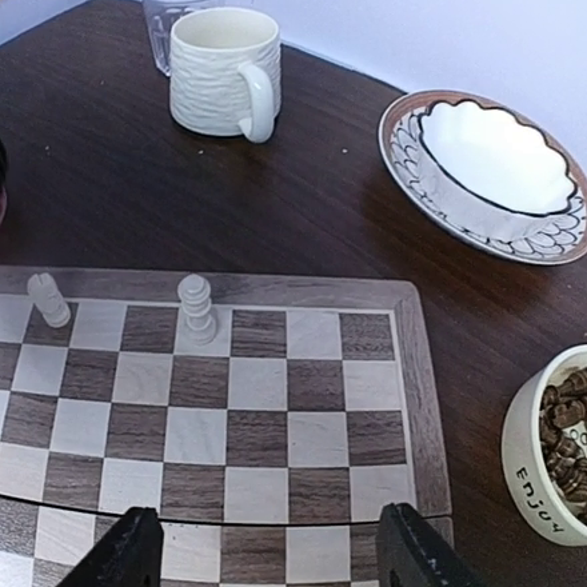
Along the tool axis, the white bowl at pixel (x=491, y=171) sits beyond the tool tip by 29.9 centimetres.
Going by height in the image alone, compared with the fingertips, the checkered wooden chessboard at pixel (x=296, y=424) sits higher.
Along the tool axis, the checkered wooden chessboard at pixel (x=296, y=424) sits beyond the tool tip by 11.4 centimetres.
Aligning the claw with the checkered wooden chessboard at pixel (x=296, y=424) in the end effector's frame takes 1.5 centimetres right and 6.6 centimetres down.
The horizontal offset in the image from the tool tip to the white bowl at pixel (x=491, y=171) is 19.5 centimetres right.
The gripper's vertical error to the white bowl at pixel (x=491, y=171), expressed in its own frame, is 4.0 centimetres up.
